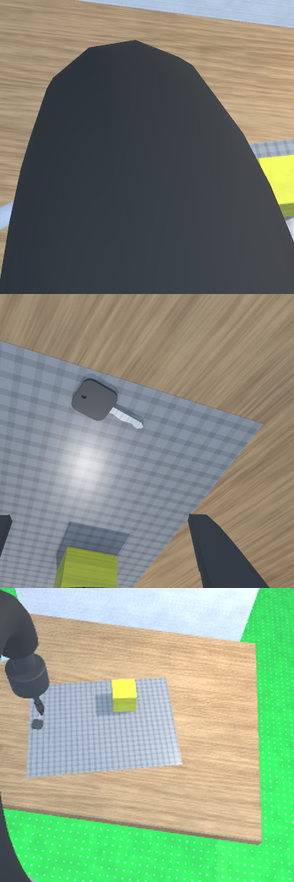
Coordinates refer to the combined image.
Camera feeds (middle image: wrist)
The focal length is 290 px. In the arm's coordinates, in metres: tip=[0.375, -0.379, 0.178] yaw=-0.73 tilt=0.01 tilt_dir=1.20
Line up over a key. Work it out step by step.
Key: pixel (100, 402)
Where the gripper would land: (107, 416)
Error right in the image ≈ -0.004 m
Error up in the image ≈ 0.013 m
Image right, in the arm's axes = (cos(yaw), sin(yaw)) = (cos(-0.73), sin(-0.73)) = (0.745, -0.667)
Image up, in the arm's axes = (-sin(yaw), cos(yaw)) = (0.667, 0.745)
Move = error right × image right + error up × image up = -0.004 × (0.745, -0.667) + 0.013 × (0.667, 0.745) = (0.006, 0.012) m
Target = tip + move = (0.375, -0.379) + (0.006, 0.012) = (0.381, -0.367) m
Distance to move = √(0.006² + 0.012²) = 0.013 m
Lined up already (within 0.02 m)? 0.013 < 0.02, so yes
